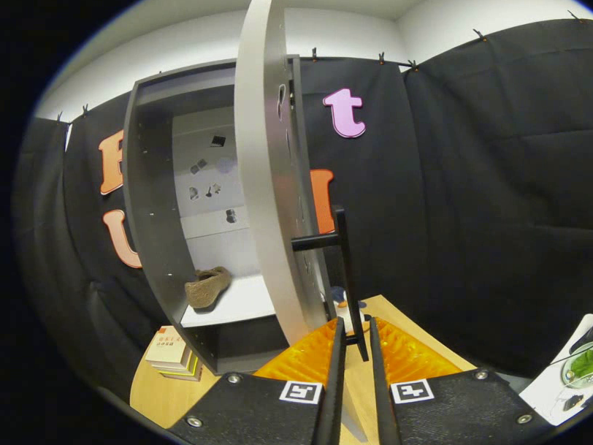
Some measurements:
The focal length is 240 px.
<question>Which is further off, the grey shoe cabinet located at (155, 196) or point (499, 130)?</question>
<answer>Probably point (499, 130).</answer>
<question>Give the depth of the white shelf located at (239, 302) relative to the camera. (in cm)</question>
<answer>54.8cm, roughly.</answer>
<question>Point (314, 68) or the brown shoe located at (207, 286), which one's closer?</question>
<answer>The brown shoe located at (207, 286) is nearer the lens.</answer>
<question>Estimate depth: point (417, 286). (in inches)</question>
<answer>Around 42.3in.</answer>
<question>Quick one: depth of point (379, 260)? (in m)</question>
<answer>Roughly 1.015m from the viewpoint.</answer>
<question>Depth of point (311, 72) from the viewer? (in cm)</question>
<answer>Maybe 87.4cm.</answer>
